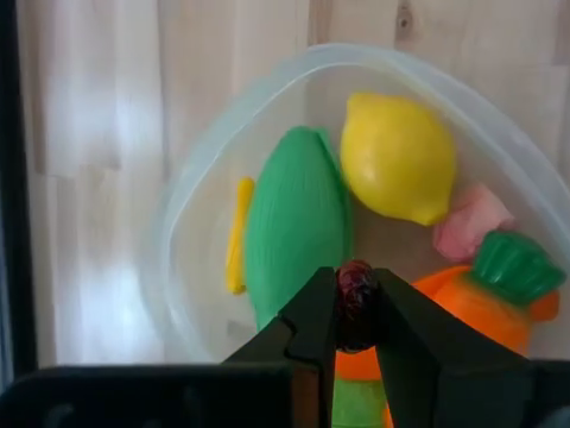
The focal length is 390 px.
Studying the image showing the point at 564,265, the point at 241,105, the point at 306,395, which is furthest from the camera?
the point at 241,105

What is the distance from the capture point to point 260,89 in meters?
0.231

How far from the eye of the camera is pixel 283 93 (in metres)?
0.225

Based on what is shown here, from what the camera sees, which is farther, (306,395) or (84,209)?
(84,209)

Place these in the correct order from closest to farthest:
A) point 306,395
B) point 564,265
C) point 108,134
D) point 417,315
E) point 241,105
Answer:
point 306,395
point 417,315
point 564,265
point 241,105
point 108,134

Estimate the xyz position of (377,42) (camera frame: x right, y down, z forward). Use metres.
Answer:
(0.048, -0.089, 0.197)

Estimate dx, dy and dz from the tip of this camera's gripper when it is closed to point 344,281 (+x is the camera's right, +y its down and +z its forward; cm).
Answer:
(-0.4, -0.3, -1.1)

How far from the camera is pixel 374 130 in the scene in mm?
152

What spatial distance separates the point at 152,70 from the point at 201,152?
0.069 metres

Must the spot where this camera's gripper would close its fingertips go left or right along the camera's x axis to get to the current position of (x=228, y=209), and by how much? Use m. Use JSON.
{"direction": "left", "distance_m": 0.055}

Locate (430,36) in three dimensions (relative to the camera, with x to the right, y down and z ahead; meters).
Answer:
(0.072, -0.088, 0.184)

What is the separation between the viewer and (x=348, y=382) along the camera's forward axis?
165 millimetres

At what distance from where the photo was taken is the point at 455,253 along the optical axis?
6.40 inches

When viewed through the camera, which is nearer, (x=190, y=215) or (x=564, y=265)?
(x=564, y=265)

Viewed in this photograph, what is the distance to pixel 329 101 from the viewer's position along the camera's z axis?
8.33 inches

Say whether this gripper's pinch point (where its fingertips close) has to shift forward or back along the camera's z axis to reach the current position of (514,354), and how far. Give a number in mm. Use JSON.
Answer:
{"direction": "back", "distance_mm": 51}

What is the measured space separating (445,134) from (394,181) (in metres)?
0.027

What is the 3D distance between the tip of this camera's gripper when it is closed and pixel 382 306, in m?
0.022

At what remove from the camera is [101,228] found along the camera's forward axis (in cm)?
30.7

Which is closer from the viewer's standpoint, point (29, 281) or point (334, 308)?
point (334, 308)

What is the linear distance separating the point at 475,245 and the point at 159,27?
0.785 ft

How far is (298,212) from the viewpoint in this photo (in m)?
0.163

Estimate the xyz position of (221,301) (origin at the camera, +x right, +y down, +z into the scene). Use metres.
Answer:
(-0.041, 0.058, 0.258)

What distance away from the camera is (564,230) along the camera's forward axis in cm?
16.4

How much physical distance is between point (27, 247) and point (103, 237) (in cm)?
7.6

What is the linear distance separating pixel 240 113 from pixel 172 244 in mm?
103

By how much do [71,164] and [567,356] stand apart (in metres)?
0.349
